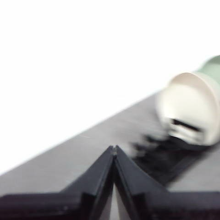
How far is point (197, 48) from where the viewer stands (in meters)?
1.017

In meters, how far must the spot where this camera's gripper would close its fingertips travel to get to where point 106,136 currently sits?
0.618

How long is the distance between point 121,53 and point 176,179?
0.502 metres

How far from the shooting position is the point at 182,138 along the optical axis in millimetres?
580

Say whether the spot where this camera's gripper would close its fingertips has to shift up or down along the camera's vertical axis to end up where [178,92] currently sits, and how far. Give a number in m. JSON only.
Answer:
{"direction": "up", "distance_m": 0.079}

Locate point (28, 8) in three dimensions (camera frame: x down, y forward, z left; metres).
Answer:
(-0.287, 0.592, 0.230)

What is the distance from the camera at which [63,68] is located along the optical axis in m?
0.701

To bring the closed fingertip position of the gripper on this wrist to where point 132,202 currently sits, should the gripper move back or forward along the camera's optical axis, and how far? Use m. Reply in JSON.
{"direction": "back", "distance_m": 0.053}

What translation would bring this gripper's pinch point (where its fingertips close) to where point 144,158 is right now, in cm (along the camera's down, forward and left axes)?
(9.7, 41.7, -8.6)

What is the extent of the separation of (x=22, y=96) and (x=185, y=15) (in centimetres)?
74.5

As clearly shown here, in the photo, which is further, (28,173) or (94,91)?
(94,91)

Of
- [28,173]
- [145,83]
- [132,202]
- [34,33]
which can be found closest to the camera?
[132,202]

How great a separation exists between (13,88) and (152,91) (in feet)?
1.895

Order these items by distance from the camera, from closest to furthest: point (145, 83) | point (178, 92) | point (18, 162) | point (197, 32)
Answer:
point (178, 92) → point (18, 162) → point (145, 83) → point (197, 32)

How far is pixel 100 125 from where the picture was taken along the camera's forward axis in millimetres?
816

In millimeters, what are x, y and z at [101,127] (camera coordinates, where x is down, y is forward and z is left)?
(67, 806, 33)

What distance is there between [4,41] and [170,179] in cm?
56.9

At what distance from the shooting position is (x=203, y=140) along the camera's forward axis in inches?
21.26

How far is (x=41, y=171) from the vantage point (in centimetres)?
65.7

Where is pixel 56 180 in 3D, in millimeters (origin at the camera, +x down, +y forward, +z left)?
(201, 603, 155)

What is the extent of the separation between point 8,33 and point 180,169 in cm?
58.1

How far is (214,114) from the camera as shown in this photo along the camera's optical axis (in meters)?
0.507

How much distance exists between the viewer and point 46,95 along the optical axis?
2.299ft

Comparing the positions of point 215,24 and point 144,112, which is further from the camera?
point 215,24

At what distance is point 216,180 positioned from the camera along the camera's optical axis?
471 mm

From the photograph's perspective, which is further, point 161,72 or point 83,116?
point 161,72

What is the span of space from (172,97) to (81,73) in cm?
33.1
